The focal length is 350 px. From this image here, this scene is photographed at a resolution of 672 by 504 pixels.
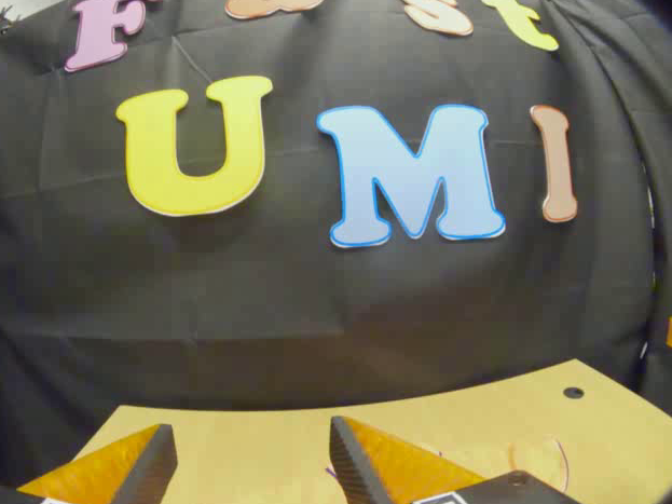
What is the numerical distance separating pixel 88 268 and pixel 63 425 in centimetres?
53.3

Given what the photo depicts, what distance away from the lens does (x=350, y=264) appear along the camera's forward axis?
696 millimetres

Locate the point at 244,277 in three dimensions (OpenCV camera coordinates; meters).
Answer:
(-0.183, 0.059, 0.672)

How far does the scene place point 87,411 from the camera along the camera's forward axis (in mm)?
608

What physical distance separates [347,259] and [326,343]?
0.644 feet

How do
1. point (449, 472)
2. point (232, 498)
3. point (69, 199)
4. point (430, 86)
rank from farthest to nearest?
1. point (430, 86)
2. point (69, 199)
3. point (232, 498)
4. point (449, 472)

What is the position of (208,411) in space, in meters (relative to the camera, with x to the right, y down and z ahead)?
(-0.249, 0.383, 0.615)

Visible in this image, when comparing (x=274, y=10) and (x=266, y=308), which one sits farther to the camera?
(x=274, y=10)

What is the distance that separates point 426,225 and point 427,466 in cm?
66.8

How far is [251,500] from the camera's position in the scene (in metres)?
0.369

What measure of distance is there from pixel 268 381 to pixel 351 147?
590 millimetres

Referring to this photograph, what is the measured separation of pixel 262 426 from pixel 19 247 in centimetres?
78.0

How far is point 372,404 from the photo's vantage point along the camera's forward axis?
683 mm

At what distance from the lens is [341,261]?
0.696m

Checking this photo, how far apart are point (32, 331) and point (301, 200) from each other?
0.760 m

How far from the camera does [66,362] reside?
59.7 cm

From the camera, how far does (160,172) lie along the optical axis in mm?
665

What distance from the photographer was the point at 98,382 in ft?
2.011

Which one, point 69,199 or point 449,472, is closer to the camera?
point 449,472

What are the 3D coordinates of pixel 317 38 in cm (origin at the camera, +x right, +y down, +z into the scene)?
(-0.4, -64.1, 75.7)

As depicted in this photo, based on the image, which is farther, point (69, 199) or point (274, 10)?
point (274, 10)

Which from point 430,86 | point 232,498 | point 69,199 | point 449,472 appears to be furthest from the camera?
point 430,86

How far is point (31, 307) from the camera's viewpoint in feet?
1.959
